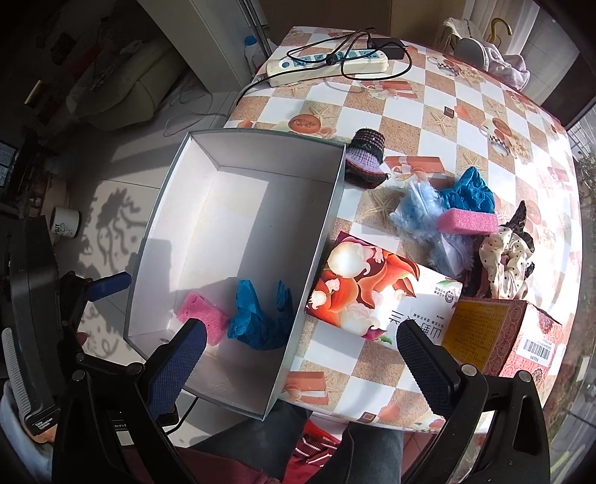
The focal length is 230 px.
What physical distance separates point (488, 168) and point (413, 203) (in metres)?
0.190

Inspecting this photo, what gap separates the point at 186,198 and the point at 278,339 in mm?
225

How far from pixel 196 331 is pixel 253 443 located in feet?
1.065

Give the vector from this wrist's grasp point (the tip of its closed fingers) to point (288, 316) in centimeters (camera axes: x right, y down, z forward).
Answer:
(-1.4, 3.2, 11.7)

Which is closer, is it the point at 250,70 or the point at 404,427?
the point at 404,427

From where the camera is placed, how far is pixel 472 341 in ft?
0.542

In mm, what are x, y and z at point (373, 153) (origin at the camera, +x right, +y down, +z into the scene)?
(91, -125, 256)

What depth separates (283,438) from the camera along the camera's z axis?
0.319m

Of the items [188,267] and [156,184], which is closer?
[188,267]

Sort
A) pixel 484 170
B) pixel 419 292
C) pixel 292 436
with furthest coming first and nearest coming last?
pixel 292 436, pixel 484 170, pixel 419 292

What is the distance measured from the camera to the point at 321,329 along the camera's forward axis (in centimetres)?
28.2

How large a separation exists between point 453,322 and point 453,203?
0.486ft

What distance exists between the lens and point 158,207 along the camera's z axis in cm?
24.0

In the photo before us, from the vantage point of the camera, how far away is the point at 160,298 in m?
0.284

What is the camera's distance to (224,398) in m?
0.201

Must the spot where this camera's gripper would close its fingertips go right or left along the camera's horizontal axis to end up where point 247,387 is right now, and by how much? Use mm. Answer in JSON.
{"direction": "left", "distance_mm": 65}

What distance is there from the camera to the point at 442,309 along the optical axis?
0.201 metres

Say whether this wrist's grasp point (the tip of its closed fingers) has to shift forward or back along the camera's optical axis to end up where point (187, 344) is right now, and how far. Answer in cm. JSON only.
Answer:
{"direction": "back", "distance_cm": 4.2}

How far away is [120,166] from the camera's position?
117.5 cm

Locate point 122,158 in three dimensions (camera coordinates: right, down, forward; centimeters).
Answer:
(-127.9, -68.6, 118.2)

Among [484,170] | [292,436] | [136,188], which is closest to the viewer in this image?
[484,170]

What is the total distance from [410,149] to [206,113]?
1231 mm

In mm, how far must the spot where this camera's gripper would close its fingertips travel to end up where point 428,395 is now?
81

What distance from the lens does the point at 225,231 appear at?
32.0 cm

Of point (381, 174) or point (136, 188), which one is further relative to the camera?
point (136, 188)

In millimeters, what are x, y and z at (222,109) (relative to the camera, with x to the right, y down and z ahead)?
(-430, -803, 1044)

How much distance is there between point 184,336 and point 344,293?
6.40 inches
